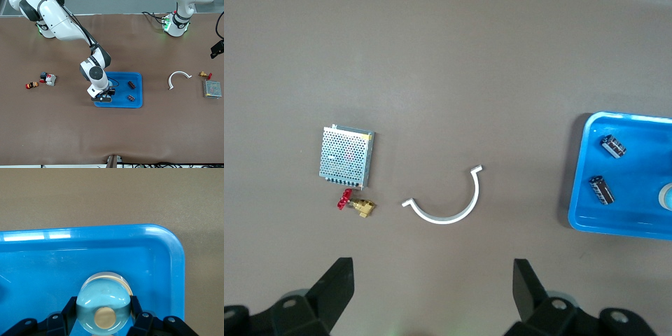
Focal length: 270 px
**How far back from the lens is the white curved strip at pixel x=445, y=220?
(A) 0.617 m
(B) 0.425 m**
(A) 0.617 m

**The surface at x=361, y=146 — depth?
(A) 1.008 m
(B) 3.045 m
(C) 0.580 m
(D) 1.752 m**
(C) 0.580 m

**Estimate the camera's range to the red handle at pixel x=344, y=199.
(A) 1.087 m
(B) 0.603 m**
(B) 0.603 m

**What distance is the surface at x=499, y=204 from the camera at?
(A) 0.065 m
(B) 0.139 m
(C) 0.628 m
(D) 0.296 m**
(C) 0.628 m

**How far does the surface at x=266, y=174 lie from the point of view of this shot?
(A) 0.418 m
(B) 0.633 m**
(B) 0.633 m

